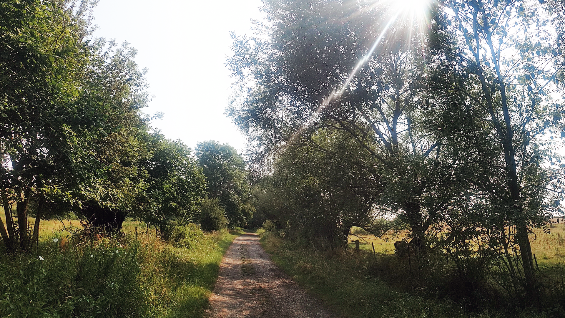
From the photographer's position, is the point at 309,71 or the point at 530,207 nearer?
the point at 530,207

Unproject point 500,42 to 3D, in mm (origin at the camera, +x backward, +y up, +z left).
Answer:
(-9117, 3758, -7009)

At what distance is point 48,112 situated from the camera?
19.4ft

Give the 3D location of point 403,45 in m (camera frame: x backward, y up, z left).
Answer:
(-10.73, 4.29, -4.59)

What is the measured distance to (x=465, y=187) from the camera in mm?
7672

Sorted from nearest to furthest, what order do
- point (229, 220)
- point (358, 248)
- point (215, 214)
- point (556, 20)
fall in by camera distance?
1. point (556, 20)
2. point (358, 248)
3. point (215, 214)
4. point (229, 220)

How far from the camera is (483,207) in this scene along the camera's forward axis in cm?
721

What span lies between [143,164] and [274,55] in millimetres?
10851

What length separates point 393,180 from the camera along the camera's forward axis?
873 cm

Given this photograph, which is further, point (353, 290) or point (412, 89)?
point (412, 89)

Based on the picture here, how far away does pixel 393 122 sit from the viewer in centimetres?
1249

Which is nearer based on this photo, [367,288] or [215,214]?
[367,288]

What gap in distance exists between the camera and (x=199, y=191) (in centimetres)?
2064

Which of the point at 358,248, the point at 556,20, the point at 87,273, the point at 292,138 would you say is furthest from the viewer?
the point at 358,248

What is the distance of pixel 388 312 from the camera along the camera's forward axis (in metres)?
7.22

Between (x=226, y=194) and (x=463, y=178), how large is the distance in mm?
44739

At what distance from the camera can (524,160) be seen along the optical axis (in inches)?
316

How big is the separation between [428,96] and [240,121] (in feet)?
27.3

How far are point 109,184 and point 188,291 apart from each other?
5298 mm

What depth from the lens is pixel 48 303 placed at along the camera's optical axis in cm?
512

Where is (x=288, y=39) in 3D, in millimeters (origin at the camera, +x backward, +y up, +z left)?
(-10031, 4249, -203)

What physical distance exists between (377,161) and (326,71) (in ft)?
14.8

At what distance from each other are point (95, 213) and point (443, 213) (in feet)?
56.3
